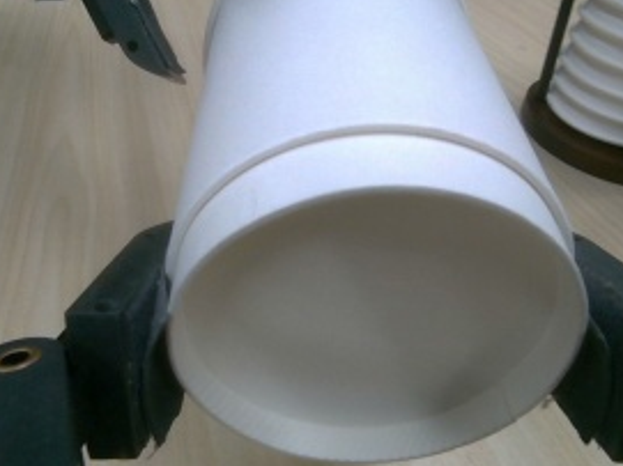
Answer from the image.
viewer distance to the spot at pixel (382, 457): 8 centimetres
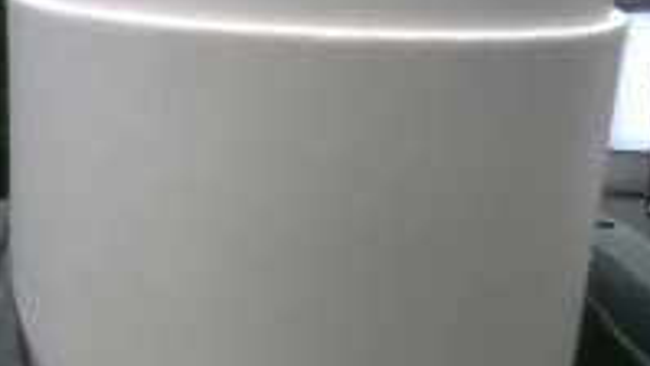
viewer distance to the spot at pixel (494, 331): 6 centimetres
